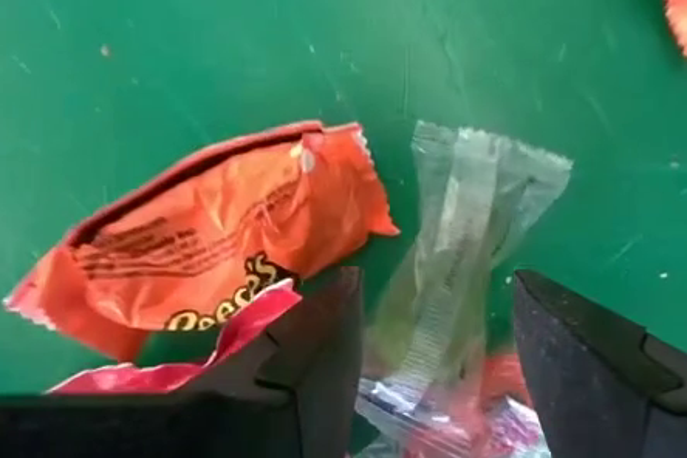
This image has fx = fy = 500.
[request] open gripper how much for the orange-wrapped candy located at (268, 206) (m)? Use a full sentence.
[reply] The orange-wrapped candy located at (268, 206) is approximately 0.036 m in width.
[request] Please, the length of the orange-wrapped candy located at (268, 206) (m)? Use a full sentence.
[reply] A ruler laid along the orange-wrapped candy located at (268, 206) would read about 0.076 m.
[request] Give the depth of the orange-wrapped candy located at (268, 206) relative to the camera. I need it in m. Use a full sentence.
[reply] Along the camera's viewing axis, the orange-wrapped candy located at (268, 206) is 0.106 m out.
